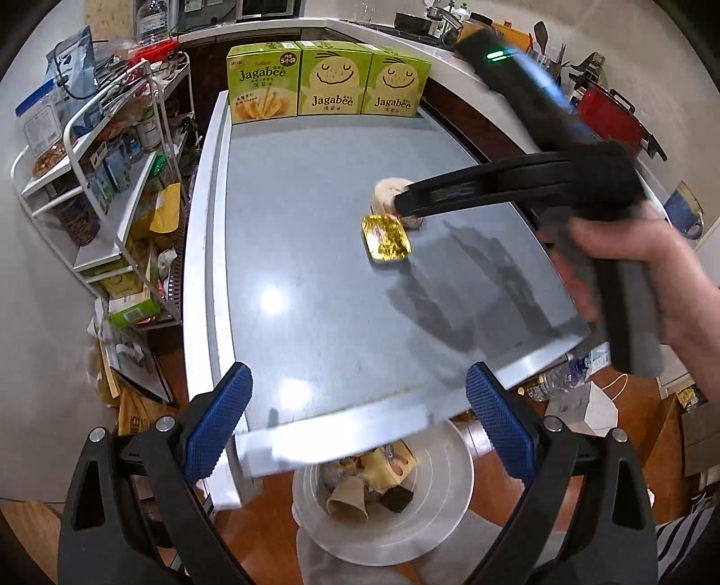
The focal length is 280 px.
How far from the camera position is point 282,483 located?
0.681m

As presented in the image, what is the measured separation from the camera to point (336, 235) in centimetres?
24.2

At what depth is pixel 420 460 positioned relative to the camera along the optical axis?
47.0 cm

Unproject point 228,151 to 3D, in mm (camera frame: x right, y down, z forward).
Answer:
(-163, -180, 289)

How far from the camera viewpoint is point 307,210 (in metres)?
0.253

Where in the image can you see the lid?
(386,191)

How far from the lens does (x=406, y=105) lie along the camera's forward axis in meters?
0.384

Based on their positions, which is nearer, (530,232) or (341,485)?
(530,232)

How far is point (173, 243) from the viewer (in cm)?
74.8

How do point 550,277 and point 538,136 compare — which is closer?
point 538,136

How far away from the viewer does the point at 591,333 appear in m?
0.227

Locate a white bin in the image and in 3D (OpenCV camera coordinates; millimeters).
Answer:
(441,522), at (137, 370, 317)

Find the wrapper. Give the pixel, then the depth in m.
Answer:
(387, 237), 0.227 m

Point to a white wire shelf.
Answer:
[76,163]

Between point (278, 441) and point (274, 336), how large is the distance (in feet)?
0.239

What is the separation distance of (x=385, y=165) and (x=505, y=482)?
1.105 m

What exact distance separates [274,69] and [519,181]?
1.180 feet

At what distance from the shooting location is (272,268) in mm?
215

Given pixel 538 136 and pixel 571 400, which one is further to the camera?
pixel 571 400

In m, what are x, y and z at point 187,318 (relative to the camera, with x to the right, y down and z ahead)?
(-0.115, 0.017, 0.163)

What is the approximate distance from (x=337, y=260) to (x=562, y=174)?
6.99 inches
